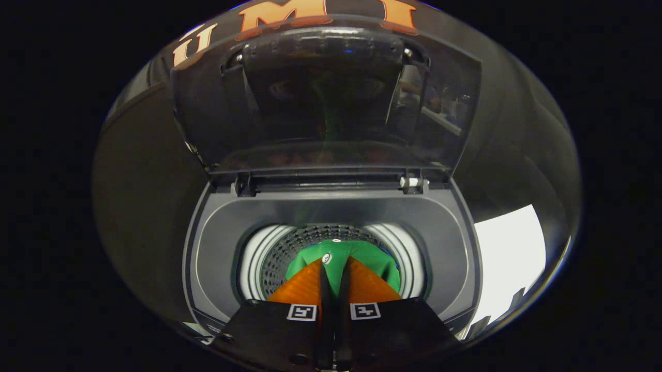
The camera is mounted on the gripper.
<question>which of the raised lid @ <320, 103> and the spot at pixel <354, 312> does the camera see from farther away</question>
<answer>The raised lid @ <320, 103>.</answer>
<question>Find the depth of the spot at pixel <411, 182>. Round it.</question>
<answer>0.22m.</answer>
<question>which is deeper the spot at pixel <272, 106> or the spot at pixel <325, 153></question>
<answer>The spot at pixel <325, 153> is more distant.</answer>
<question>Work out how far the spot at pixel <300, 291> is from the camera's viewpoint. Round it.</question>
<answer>It's roughly 0.09m from the lens.</answer>
